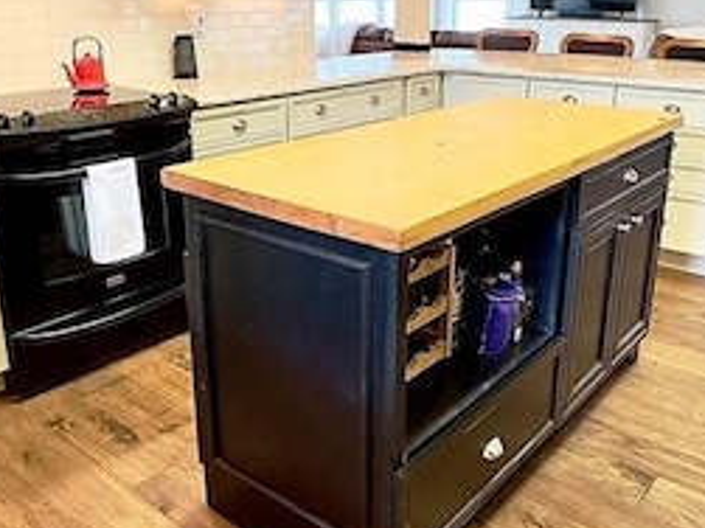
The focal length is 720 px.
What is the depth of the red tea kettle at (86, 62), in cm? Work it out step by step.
Opposite edges: (86, 36), (86, 94)
Real span: about 22.0 cm
Span in the image = 94 - 36 = 58 px
Distance = focal length * real span / span in the image = 720 * 22.0 / 58 = 273.1 cm
